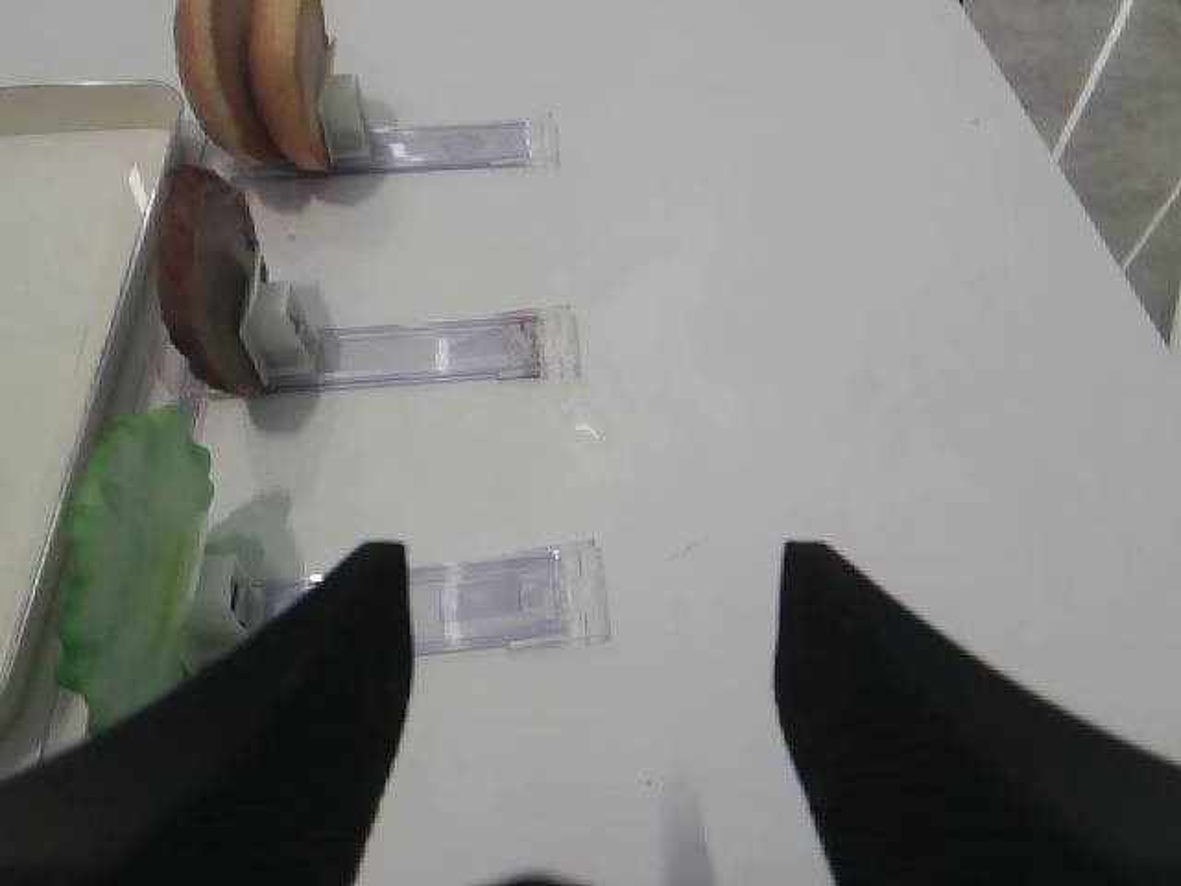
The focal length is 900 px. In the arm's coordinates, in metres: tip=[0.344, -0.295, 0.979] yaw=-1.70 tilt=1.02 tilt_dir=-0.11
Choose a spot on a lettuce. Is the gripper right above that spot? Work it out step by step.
Lettuce: at (130, 556)
Spot straight below the gripper: (598, 868)
Offset right in the image ≈ -0.121 m
Offset up in the image ≈ 0.057 m
Image right, in the arm's axes = (cos(yaw), sin(yaw)) = (cos(-1.70), sin(-1.70)) = (-0.129, -0.992)
Image up, in the arm's axes = (-sin(yaw), cos(yaw)) = (0.992, -0.129)
Move = offset right × image right + offset up × image up = -0.121 × (-0.129, -0.992) + 0.057 × (0.992, -0.129) = (0.072, 0.113) m
Goal = tip + move = (0.344, -0.295) + (0.072, 0.113) = (0.416, -0.182) m
Distance to move = √(0.072² + 0.113²) = 0.134 m
Lined up (within 0.02 m)? 0.134 ≥ 0.02, so no
